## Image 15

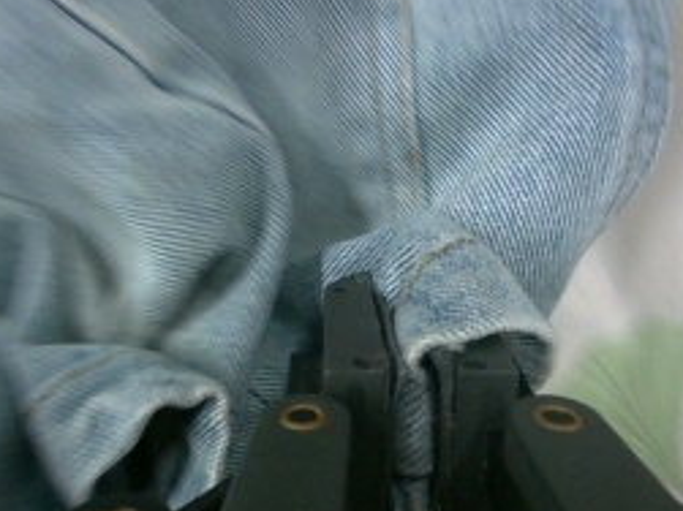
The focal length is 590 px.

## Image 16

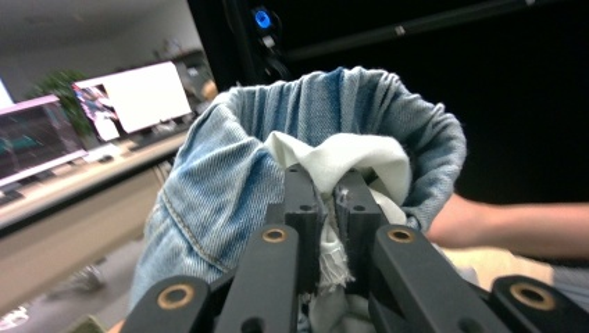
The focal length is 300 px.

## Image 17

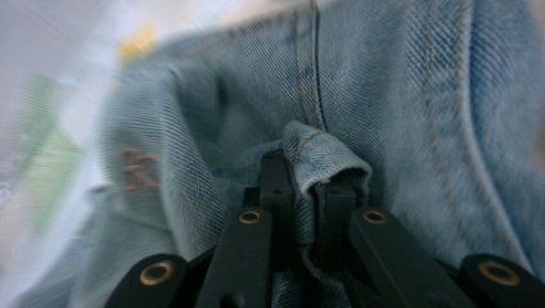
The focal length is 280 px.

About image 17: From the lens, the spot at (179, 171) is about ninety-six millimetres away.
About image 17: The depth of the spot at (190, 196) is ninety-three millimetres.
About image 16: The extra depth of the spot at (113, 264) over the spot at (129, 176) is four hundred ninety-six millimetres.
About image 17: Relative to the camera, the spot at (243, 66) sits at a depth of one hundred fifty-two millimetres.
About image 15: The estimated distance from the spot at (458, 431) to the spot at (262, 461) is twenty-nine millimetres.
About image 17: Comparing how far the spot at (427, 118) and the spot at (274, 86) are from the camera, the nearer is the spot at (427, 118).
